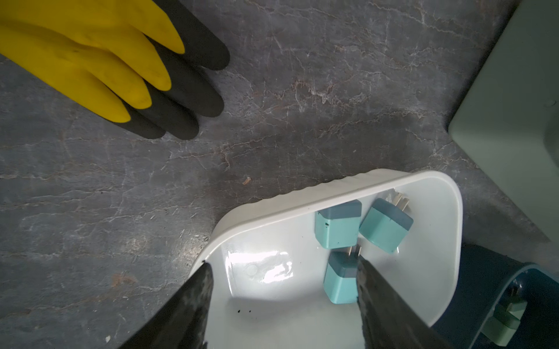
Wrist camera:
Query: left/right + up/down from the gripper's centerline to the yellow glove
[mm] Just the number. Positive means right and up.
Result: (-129, 100)
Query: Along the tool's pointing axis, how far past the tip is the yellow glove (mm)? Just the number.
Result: 84
